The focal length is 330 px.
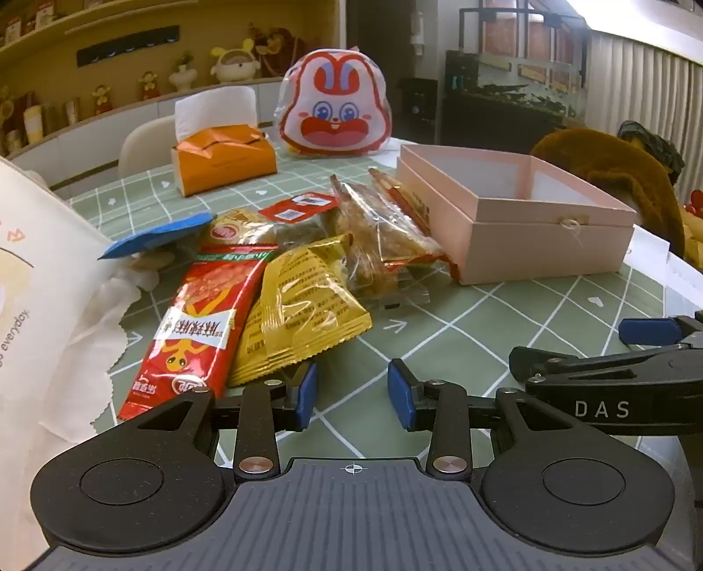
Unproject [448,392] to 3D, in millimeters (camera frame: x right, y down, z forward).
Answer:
(29, 31, 93)

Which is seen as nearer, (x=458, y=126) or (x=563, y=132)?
(x=563, y=132)

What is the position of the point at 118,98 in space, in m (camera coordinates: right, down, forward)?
(-1.017, -0.837, 0.971)

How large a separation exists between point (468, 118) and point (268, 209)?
2263mm

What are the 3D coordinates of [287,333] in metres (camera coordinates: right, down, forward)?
(-0.034, 0.022, 0.168)

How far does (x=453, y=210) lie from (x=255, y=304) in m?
0.160

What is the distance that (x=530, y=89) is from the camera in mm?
1694

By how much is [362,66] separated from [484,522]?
2.143ft

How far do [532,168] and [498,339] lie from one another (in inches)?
12.79

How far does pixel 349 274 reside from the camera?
21.2cm

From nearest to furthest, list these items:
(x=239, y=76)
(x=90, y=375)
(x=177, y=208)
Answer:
(x=90, y=375), (x=177, y=208), (x=239, y=76)

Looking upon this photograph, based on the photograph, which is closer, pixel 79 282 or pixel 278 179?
pixel 79 282

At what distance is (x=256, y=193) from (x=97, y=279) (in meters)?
0.256

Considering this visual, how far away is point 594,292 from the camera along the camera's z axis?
0.765 feet

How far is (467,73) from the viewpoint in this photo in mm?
1909

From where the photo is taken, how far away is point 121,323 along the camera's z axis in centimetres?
20.1

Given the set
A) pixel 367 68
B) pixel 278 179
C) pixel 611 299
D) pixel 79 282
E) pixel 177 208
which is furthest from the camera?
pixel 367 68

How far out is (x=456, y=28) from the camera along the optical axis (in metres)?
1.859

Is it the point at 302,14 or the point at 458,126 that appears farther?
the point at 458,126

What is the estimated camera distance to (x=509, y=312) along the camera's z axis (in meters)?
0.214

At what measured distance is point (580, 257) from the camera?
0.242m

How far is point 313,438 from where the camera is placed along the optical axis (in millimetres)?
142

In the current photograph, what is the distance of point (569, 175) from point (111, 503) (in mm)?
455
